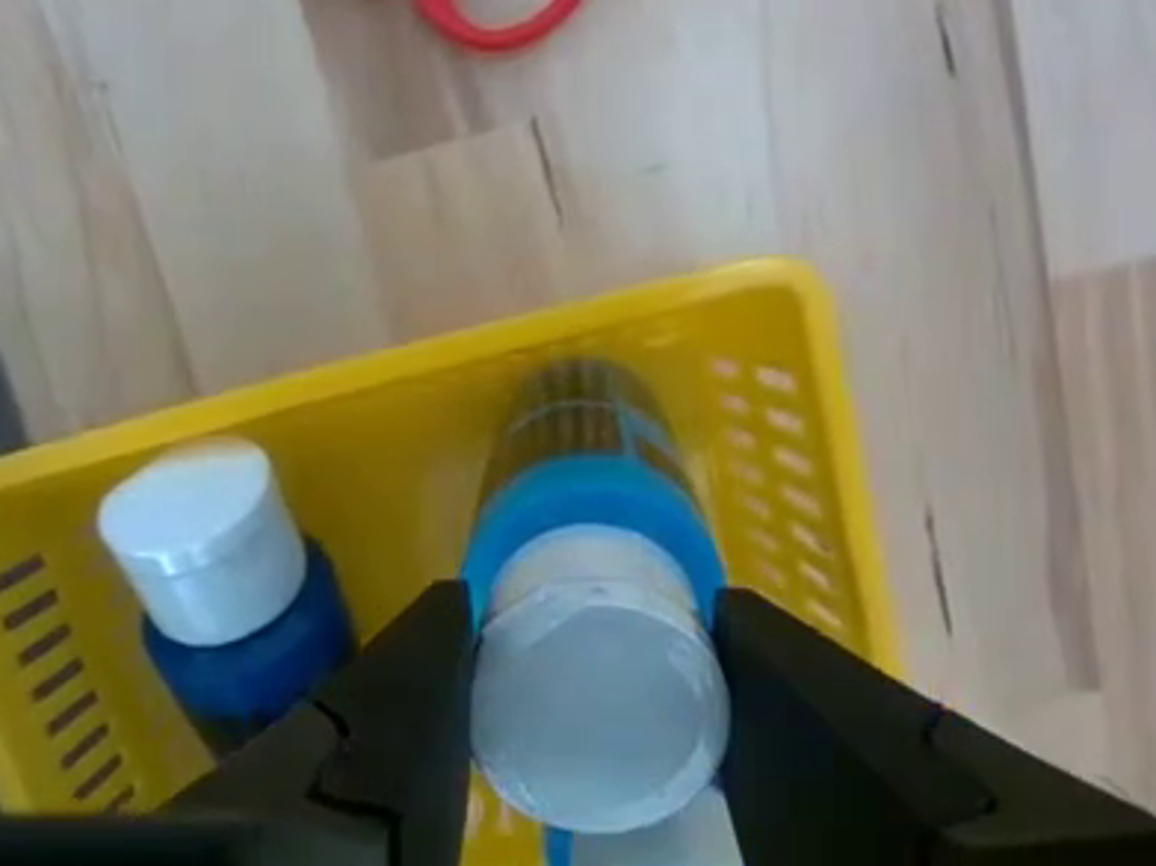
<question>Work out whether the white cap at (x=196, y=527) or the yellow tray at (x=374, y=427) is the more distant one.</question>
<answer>I think the yellow tray.</answer>
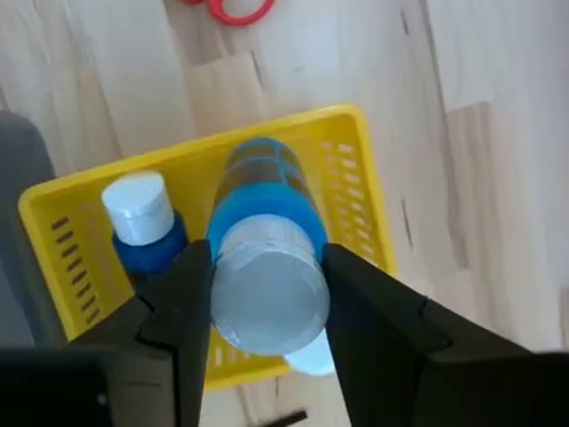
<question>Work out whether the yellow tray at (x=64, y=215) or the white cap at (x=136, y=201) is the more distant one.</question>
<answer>I think the yellow tray.</answer>
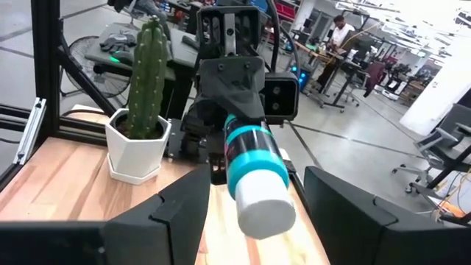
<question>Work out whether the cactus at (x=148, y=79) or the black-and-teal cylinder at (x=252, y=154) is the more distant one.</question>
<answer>I think the cactus.</answer>
